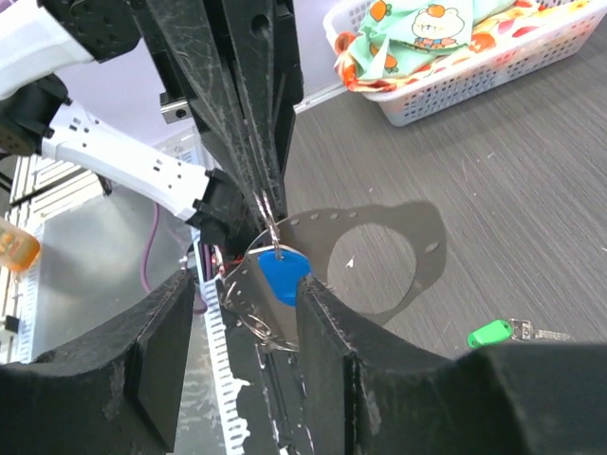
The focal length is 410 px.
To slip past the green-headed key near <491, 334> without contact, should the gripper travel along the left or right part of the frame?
left
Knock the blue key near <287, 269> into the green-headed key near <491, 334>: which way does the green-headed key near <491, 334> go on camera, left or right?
right
